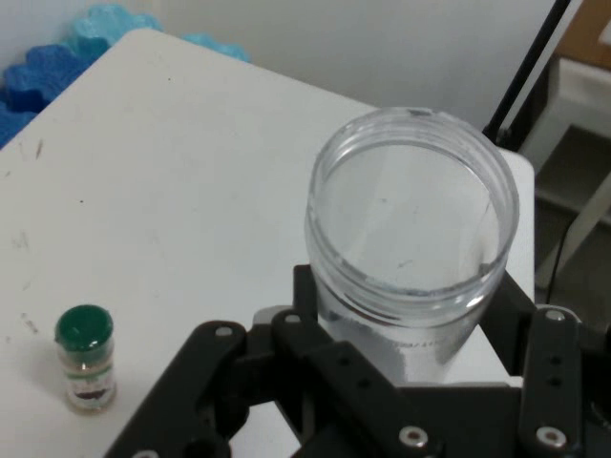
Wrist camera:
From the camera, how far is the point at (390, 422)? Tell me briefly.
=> From the viewpoint of this photo, the point at (390, 422) is 9.9 centimetres away.
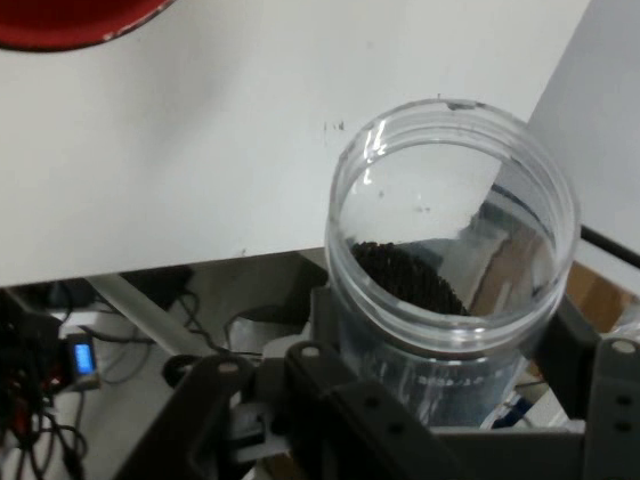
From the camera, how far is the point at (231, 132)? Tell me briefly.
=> From the viewpoint of this photo, the point at (231, 132) is 41.2 centimetres away.
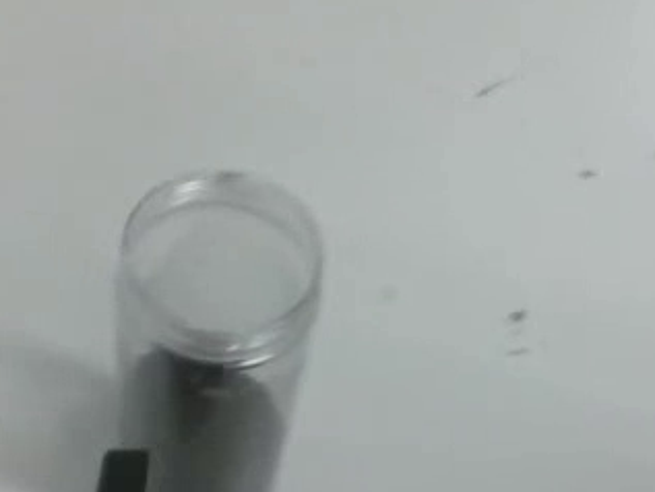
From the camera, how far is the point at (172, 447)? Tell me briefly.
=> From the viewpoint of this photo, the point at (172, 447) is 41.2 centimetres away.
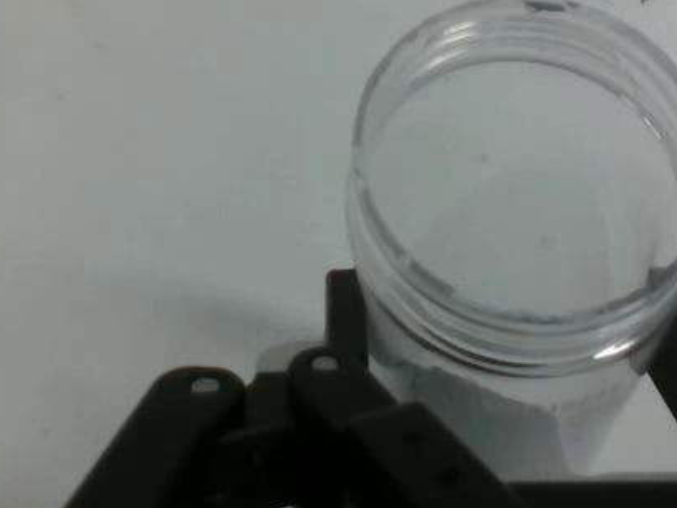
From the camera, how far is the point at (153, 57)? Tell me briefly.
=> From the viewpoint of this photo, the point at (153, 57) is 40.3 centimetres away.
